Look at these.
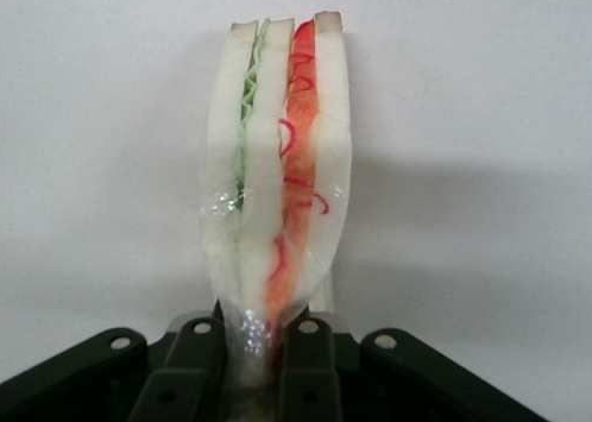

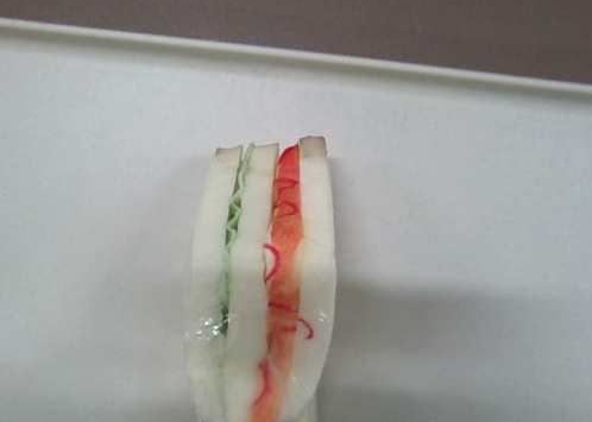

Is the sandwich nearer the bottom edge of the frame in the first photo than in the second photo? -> No.
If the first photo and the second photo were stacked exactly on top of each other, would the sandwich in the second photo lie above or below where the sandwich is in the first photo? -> Below.
